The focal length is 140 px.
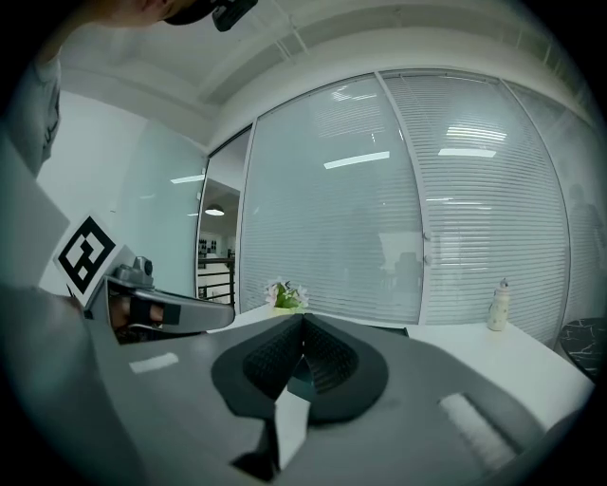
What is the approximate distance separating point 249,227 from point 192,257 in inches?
42.72

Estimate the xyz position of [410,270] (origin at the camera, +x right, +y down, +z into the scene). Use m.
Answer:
(0.446, 0.120, 0.518)

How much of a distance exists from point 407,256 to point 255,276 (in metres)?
0.87

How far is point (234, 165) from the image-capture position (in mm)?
1735

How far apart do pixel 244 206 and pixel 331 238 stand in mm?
725

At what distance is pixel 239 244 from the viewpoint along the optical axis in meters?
1.01

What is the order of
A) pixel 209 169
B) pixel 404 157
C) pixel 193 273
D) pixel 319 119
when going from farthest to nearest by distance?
pixel 209 169, pixel 193 273, pixel 319 119, pixel 404 157

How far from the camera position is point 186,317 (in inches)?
3.76

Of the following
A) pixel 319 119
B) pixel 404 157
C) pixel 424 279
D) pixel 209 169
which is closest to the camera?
pixel 424 279

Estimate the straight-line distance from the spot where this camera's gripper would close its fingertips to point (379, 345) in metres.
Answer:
0.07

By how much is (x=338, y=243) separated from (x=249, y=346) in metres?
0.65

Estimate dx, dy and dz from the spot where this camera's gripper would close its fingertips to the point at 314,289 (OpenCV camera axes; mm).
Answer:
(60, 193, 611)

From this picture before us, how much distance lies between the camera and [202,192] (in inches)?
61.12

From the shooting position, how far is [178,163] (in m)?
1.24

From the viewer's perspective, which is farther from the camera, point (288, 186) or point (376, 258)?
point (288, 186)

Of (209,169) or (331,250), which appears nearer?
(331,250)

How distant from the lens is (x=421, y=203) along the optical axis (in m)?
0.50

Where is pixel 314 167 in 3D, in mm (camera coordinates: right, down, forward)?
(59, -427, 773)

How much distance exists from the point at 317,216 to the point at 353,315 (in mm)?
522

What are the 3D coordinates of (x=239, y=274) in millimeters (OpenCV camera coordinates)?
(-478, 247, 993)

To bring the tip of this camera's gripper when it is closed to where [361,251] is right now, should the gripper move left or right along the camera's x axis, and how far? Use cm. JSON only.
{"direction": "right", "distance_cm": 26.9}

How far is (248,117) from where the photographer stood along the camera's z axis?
1.20 meters

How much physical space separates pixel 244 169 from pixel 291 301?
109.2cm

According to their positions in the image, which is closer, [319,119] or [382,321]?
[382,321]

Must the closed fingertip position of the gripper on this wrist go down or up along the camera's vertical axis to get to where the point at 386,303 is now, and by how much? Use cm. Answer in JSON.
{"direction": "down", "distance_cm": 21.9}

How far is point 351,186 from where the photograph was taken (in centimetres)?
66.6

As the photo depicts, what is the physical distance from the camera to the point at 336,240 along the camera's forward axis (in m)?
0.68
